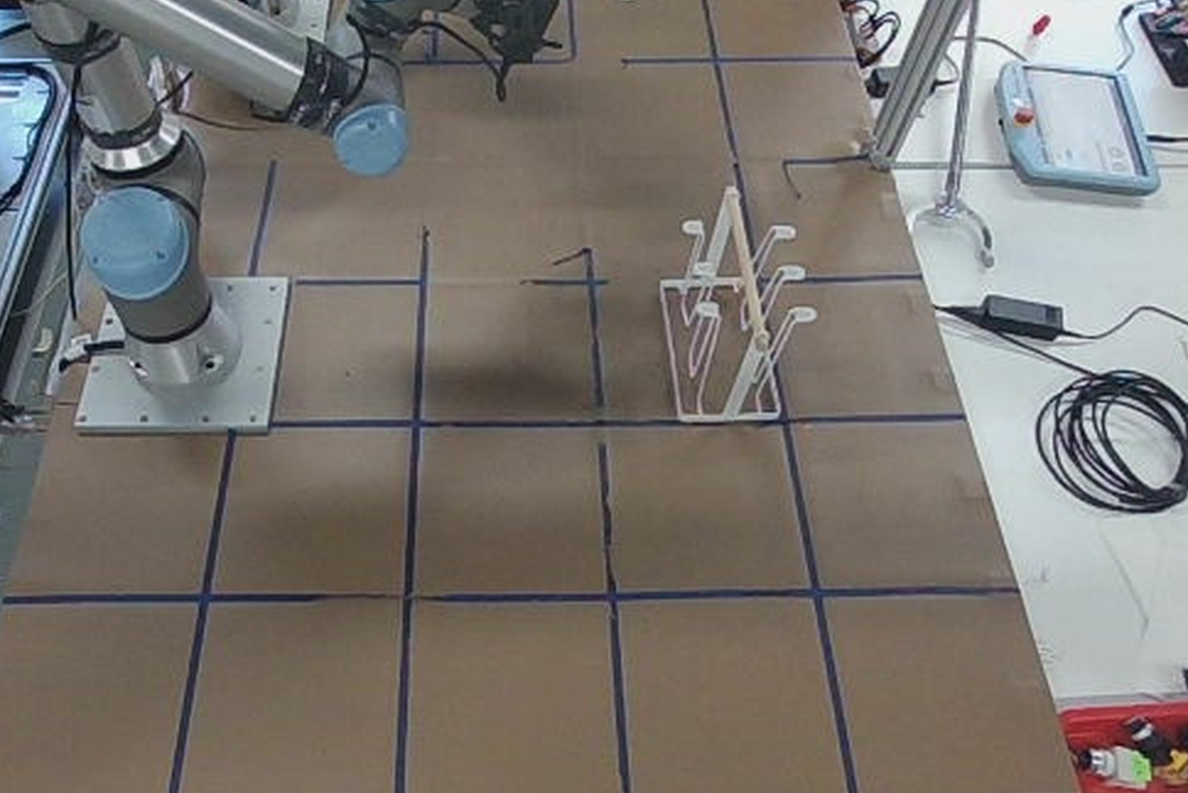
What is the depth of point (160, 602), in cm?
106.0
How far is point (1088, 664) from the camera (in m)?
1.089
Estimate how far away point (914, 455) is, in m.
1.148
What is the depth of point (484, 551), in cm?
108.9
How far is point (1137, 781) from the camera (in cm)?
100.1
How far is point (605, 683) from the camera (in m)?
1.009
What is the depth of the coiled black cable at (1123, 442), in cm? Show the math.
True size ~ 20.3 cm
Edges: (1072, 383), (1174, 502)
Apparent size = sqrt((1174 - 1072)**2 + (502 - 383)**2) = 157 px
Focal length ~ 910 px
Depth = focal length * true size / apparent size = 910 * 20.3 / 157 = 117.7 cm
